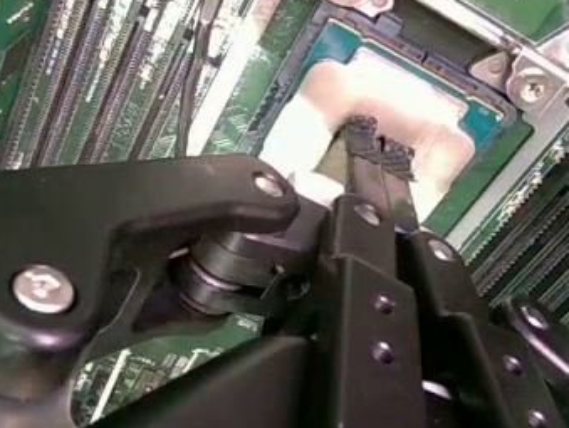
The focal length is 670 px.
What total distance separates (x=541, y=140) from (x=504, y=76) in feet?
0.06

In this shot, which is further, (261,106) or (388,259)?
(261,106)

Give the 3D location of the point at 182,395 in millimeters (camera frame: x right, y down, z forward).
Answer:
(-11, 19, 71)

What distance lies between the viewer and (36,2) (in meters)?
0.13

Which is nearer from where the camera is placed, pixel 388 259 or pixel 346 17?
pixel 388 259

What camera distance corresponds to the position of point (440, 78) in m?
0.14

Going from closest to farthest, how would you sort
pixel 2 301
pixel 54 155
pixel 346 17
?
1. pixel 2 301
2. pixel 346 17
3. pixel 54 155

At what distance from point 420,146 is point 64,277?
0.10 metres

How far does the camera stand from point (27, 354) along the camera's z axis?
66 mm

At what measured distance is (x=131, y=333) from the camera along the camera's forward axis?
0.329 ft

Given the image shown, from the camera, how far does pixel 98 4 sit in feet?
0.47

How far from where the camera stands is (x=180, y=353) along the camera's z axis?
0.681 ft

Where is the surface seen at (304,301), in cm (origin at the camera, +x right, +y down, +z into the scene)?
(0.3, 1.4, 10.4)

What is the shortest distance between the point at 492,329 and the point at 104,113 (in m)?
0.10

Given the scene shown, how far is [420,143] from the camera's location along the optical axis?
0.15 meters

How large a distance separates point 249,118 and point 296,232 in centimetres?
4.9

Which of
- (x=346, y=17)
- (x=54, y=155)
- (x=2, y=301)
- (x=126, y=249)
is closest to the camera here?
(x=2, y=301)

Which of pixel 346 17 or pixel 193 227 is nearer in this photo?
pixel 193 227

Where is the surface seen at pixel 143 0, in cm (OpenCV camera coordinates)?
(-3.0, -4.5, 14.2)

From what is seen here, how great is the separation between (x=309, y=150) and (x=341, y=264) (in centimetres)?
6.0

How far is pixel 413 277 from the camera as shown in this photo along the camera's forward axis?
115 millimetres

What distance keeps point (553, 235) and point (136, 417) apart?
13.4 cm

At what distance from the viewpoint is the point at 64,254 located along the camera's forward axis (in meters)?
0.08
